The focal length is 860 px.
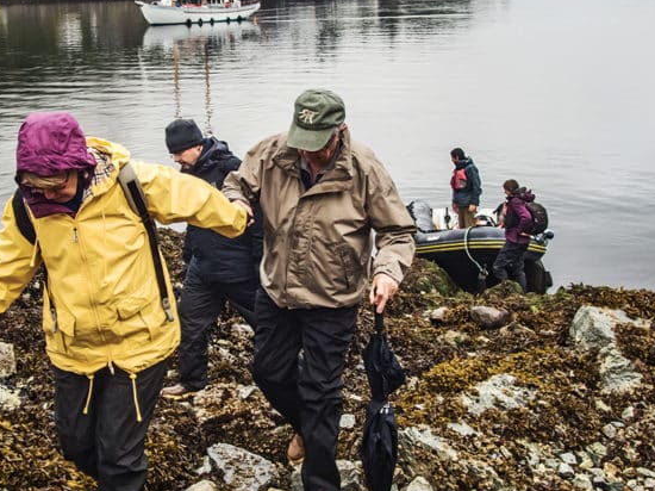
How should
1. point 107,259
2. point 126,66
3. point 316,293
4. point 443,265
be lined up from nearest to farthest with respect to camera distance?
point 107,259 → point 316,293 → point 443,265 → point 126,66

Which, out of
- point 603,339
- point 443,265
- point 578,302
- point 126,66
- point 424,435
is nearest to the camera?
point 424,435

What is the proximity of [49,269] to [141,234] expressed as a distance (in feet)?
1.61

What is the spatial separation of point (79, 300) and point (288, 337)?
1.47 metres

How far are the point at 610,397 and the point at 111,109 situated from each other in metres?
29.6

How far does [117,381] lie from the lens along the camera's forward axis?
441cm

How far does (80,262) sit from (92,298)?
0.19 meters

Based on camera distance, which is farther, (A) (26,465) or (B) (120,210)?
(A) (26,465)

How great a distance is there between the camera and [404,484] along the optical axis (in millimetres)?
5687

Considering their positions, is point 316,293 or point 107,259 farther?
point 316,293

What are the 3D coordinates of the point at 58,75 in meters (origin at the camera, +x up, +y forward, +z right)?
(8.91, 44.04, -14.11)

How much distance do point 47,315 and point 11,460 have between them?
134 cm

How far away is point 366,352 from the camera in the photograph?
17.6 ft

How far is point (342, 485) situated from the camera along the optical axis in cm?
576

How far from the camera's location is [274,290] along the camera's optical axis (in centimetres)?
508

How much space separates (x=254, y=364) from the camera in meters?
5.37

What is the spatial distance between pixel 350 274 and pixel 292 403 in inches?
40.0

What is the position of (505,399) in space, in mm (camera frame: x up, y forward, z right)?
(-1142, 6569, 1318)

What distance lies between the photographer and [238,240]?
708 cm

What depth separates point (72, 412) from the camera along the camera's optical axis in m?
4.52

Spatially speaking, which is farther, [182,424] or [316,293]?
[182,424]

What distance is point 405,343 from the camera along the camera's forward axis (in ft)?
27.6

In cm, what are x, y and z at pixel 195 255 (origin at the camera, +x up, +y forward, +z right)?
(-8, 729, -112)
